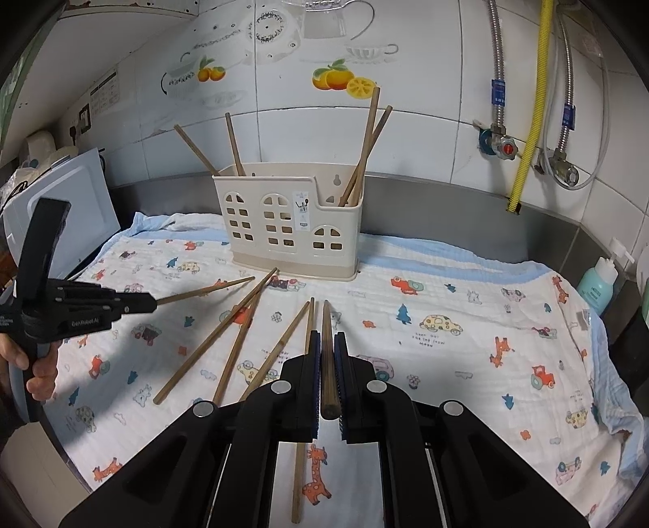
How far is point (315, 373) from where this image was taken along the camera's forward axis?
8.6 centimetres

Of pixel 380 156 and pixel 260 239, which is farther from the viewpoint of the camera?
pixel 380 156

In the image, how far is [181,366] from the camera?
226mm

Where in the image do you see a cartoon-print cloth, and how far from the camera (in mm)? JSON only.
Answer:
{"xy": [446, 365], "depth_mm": 229}

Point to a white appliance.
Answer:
(82, 203)

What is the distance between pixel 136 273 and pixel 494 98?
646mm

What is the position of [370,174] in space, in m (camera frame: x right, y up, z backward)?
(0.075, 0.161, -0.370)

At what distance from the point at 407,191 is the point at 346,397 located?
0.360m

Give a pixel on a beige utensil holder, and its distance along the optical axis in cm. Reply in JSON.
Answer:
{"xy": [292, 219], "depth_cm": 29.5}

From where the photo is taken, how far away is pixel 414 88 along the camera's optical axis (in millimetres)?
278

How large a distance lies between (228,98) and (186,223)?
0.865ft

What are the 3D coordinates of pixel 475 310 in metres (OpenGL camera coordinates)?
(0.200, -0.045, -0.285)

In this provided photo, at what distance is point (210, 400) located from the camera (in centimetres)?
20.3

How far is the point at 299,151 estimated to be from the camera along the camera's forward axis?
1.263 ft

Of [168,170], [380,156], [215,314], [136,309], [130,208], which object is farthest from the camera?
[130,208]

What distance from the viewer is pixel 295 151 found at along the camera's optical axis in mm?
387

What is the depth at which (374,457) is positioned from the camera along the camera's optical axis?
16.3cm

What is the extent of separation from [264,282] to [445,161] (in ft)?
1.105

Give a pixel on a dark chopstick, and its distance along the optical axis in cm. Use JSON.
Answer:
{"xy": [207, 291], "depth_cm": 32.3}

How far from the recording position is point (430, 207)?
0.369 metres

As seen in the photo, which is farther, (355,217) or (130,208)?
(130,208)

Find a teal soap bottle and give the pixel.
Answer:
[598, 284]
